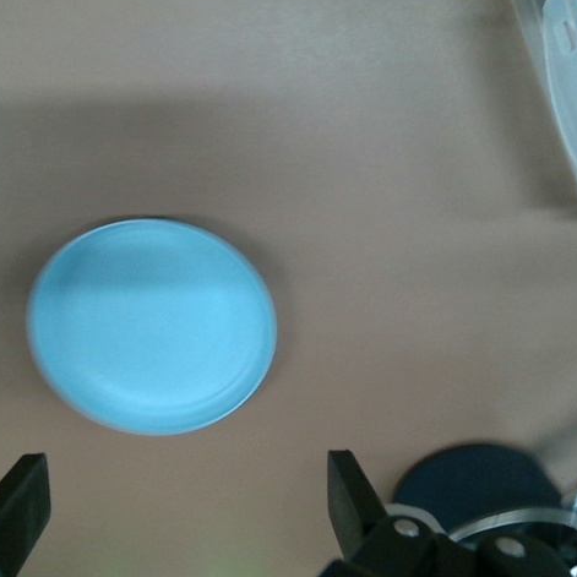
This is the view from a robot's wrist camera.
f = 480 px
Prompt: the light blue plate broader than 30 centimeters
Response: No

